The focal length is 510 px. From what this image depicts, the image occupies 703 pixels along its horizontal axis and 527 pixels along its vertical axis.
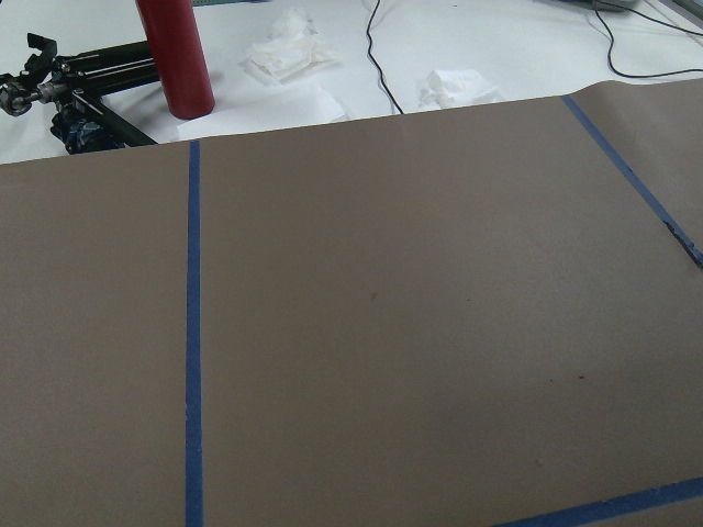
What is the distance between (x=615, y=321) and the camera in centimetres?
37.7

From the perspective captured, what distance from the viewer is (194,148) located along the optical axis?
1.660 feet

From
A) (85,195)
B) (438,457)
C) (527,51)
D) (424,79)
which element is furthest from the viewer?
(527,51)

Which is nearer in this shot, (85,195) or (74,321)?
(74,321)

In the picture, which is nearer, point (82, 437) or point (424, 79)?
point (82, 437)

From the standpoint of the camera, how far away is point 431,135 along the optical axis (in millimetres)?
518

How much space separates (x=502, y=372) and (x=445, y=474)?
83 mm

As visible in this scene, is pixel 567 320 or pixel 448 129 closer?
pixel 567 320

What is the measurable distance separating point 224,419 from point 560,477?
0.692 ft

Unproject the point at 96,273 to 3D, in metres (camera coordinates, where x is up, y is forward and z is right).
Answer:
(-0.006, 0.407, -0.204)

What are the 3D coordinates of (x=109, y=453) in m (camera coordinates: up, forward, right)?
(-0.117, 0.317, -0.151)

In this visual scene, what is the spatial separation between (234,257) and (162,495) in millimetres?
185

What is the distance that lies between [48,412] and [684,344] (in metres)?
0.440

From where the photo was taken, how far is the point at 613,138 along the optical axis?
0.513 meters

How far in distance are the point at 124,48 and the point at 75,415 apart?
52.5cm

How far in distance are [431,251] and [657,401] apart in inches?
7.47

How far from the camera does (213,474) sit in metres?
0.309

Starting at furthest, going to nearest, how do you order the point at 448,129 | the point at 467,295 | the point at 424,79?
the point at 424,79
the point at 448,129
the point at 467,295

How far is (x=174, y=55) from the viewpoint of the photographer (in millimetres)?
639

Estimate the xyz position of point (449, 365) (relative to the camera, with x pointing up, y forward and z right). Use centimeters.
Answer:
(-6.9, 35.5, 6.8)

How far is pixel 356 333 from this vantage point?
0.371 m

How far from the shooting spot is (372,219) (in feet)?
1.459

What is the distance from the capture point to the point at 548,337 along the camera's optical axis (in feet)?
1.209
